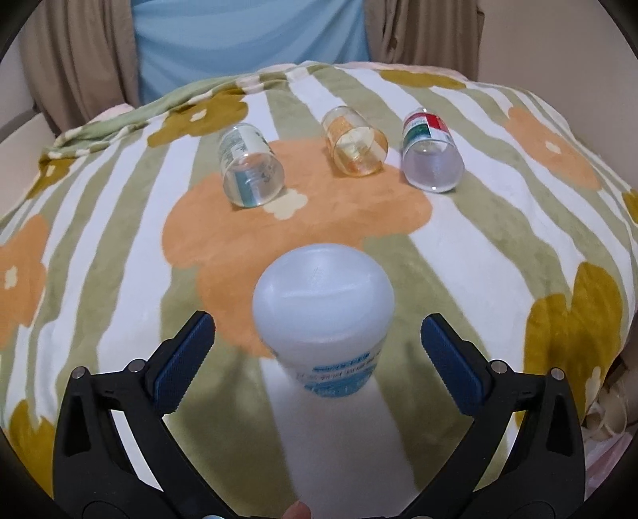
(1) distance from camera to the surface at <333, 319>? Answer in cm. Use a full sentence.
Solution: The surface at <333, 319> sits 8.7 cm from the camera.
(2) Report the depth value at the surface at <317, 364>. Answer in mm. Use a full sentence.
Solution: The surface at <317, 364> appears at a camera distance of 85 mm.
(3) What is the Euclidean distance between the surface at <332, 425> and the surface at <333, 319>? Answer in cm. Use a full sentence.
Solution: Going straight from the surface at <332, 425> to the surface at <333, 319> covers 8.9 cm.
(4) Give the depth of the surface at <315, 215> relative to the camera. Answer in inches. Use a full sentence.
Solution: The surface at <315, 215> has a depth from the camera of 9.5 in.
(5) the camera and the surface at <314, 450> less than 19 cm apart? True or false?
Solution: true
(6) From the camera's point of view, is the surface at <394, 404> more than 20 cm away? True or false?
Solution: false
